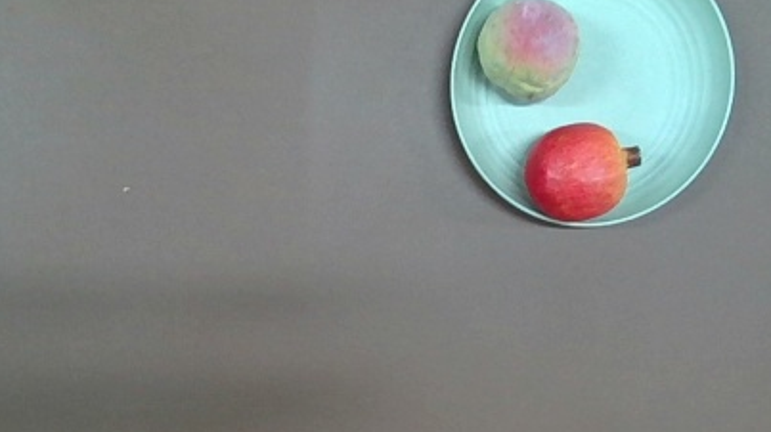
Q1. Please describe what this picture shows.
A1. A pale turquoise plate holding a red pomegranate-like fruit and a pink and green peach-like fruit rests on a plain grey surface.

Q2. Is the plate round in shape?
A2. Yes, the plate is round.

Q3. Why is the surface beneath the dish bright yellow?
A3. The surface is not bright yellow; it is grey.

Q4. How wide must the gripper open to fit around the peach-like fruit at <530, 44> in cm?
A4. 7.3

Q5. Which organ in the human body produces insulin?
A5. The pancreas

